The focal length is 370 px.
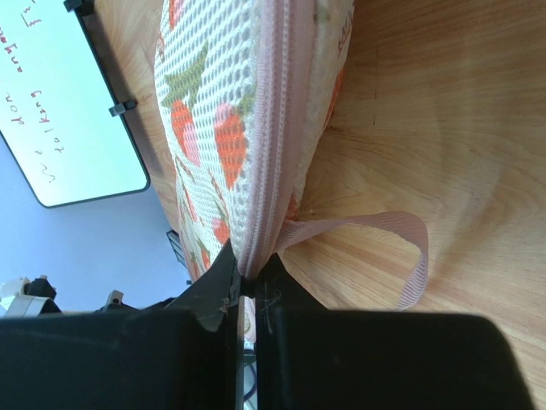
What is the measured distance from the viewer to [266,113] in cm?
8.2

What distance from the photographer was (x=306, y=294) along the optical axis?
0.086 metres

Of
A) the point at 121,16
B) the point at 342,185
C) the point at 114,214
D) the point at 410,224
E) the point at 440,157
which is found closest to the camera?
the point at 440,157

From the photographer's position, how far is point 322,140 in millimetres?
190

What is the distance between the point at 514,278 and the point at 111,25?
19.86 inches

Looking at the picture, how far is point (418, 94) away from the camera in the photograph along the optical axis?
0.132m

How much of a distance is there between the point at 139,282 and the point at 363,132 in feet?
2.535

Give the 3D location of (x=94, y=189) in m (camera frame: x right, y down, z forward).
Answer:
(-0.313, -0.026, 0.624)

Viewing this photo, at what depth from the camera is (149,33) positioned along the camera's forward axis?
347 mm

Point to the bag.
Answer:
[236,111]

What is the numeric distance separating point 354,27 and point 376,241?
0.101 metres

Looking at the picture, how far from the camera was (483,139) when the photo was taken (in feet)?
0.392

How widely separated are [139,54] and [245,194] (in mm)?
386

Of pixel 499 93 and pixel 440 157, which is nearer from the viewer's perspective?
pixel 499 93

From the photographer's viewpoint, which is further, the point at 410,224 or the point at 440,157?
the point at 410,224

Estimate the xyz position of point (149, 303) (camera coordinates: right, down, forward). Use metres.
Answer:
(-0.288, 0.230, 0.838)

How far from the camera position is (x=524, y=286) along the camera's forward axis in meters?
0.130

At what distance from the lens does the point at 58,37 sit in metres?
0.504
